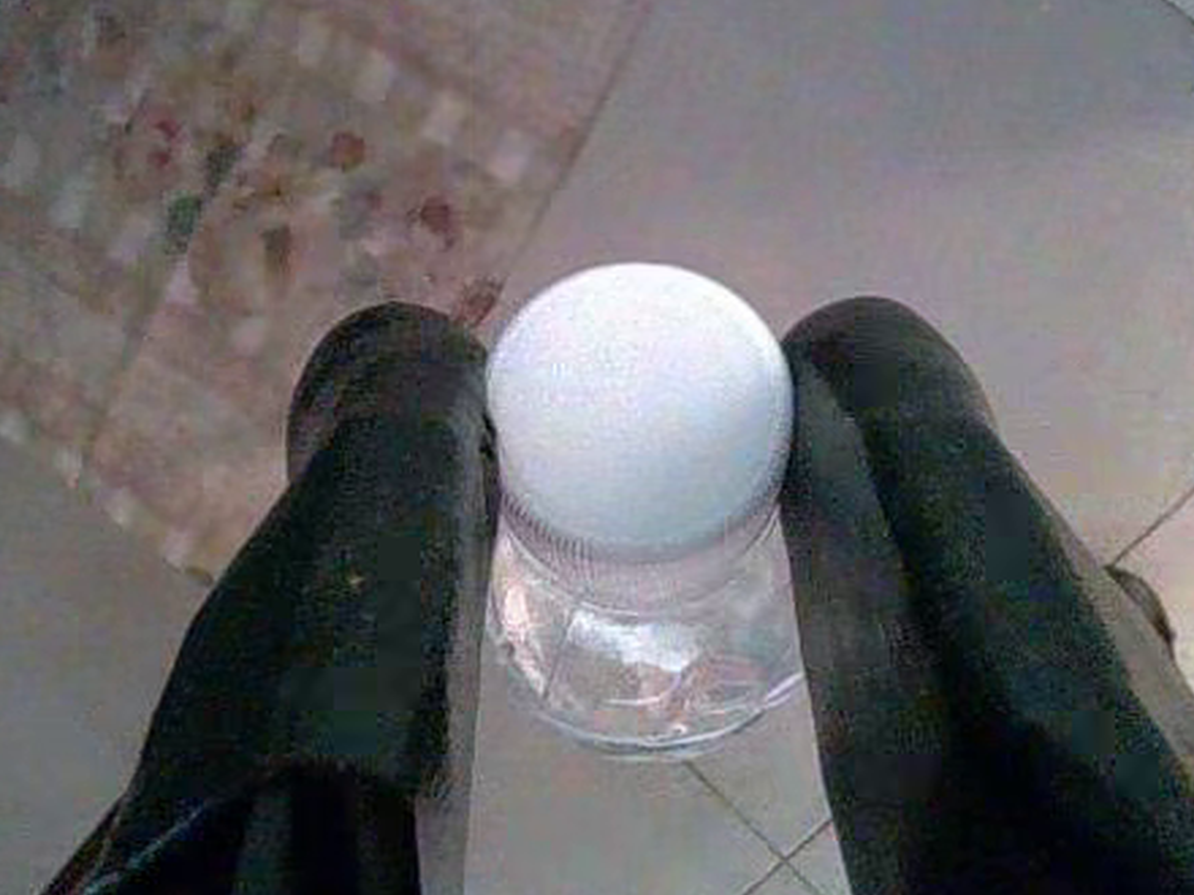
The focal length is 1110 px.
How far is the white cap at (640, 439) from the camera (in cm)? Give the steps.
True span ≈ 2.6 cm
Endpoints: (640, 264), (640, 562)
Apparent span = 562 − 264 = 298 px
Distance = focal length × true span / apparent span = 1110 × 2.6 / 298 = 9.7 cm
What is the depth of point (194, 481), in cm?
73.7
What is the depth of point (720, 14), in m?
0.619
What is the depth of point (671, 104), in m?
0.631
